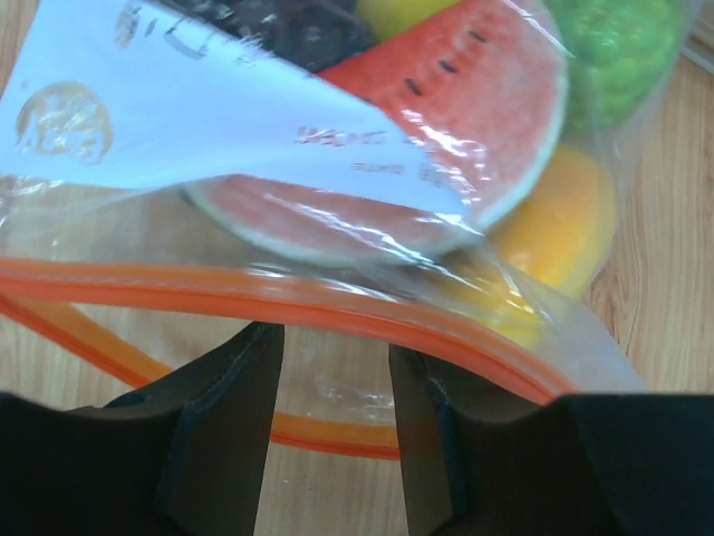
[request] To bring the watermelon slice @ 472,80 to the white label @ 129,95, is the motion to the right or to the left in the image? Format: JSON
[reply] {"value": "left"}
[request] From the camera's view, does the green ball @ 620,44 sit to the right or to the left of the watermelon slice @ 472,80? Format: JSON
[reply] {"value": "right"}
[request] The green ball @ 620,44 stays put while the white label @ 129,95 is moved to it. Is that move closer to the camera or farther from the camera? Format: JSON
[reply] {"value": "farther"}
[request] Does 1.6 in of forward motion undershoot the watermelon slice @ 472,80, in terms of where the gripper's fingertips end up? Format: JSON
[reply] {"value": true}
